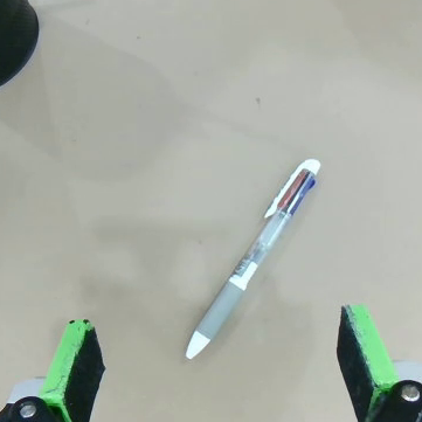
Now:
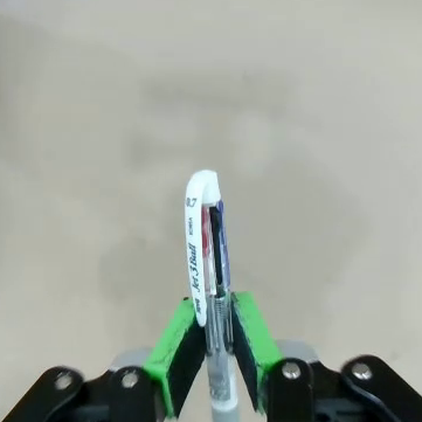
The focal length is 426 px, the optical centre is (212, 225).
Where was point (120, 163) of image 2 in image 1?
[143, 158]
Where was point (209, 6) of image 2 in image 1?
[234, 43]
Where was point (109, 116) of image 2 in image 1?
[138, 117]
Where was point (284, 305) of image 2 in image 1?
[282, 311]
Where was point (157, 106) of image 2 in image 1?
[182, 115]
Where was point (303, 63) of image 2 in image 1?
[306, 97]
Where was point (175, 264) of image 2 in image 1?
[182, 260]
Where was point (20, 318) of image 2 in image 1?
[11, 303]
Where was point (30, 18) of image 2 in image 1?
[81, 26]
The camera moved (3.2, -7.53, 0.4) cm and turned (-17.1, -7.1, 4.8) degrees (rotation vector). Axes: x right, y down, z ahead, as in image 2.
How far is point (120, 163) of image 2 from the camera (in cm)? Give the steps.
Match in image 1: (143, 158)
Lens distortion: small
With the camera's turn undone = (143, 158) rotated by (17.1, 7.1, -4.8) degrees = (181, 23)
Parallax in y = 23 - 163 = -140 px
Pixels from centre = 23 - 225 = -202 px
Depth = (focal length * move down - pixels from centre * move ahead) / parallax = (426 * (-7.53) - (-202) * 0.4) / (-140) = (-3207.78 - (-80.8)) / (-140) = -3126.98 / (-140) = 22.3 cm
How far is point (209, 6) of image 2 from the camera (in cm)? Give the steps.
Match in image 1: (234, 43)
Lens distortion: too large to triangulate
Estimated depth: about 20.8 cm
